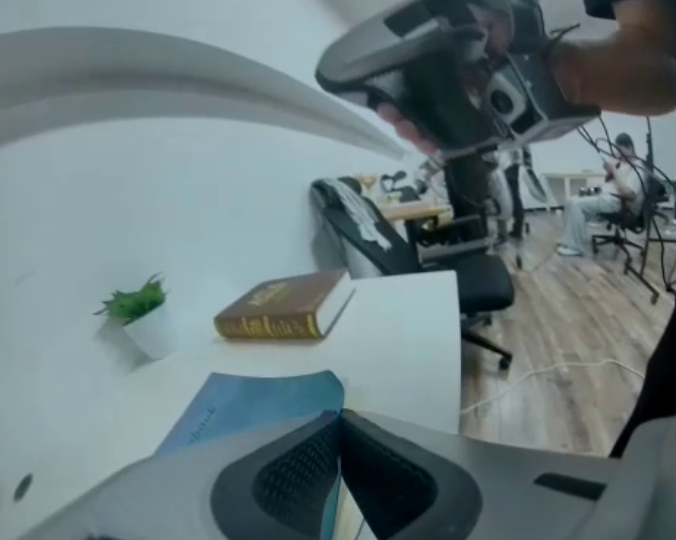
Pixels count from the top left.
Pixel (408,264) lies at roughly 119 cm from the camera.
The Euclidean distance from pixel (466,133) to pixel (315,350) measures 29 cm.
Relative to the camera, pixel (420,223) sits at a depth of 184 cm.
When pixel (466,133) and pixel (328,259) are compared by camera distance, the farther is pixel (328,259).
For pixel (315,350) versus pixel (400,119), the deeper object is pixel (315,350).
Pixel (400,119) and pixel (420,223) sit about 185 cm from each other.
